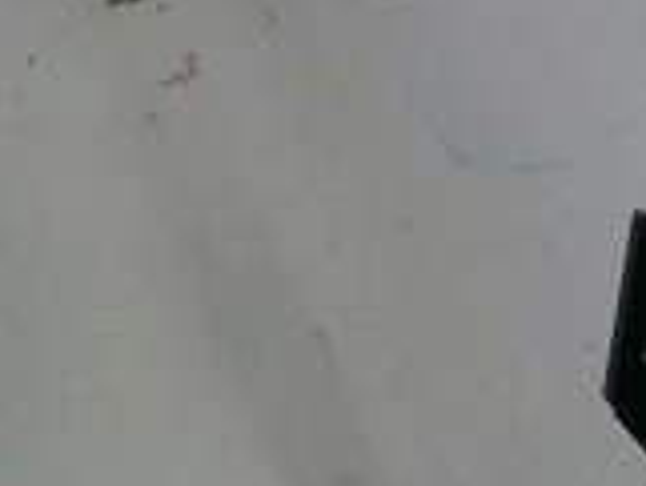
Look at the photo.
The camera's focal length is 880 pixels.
[request] is the camera less than 100mm away from the point at (274, 263)
(Y/N)
[reply] N
[request] The point at (214, 355): less than 490mm from camera? (Y/N)
[reply] Y
[request] the depth at the point at (226, 343), in millimeters?
[reply] 268mm
[request] How far does the camera sit from the point at (551, 455), in millimeters?
[reply] 276mm
[request] how far away is the point at (391, 287) from the camera in this shot
(in millimeters)
[reply] 277mm
[request] Could you tell me how far apart the point at (274, 263) and the point at (226, 343) really are, in millimeters?
[reply] 29mm
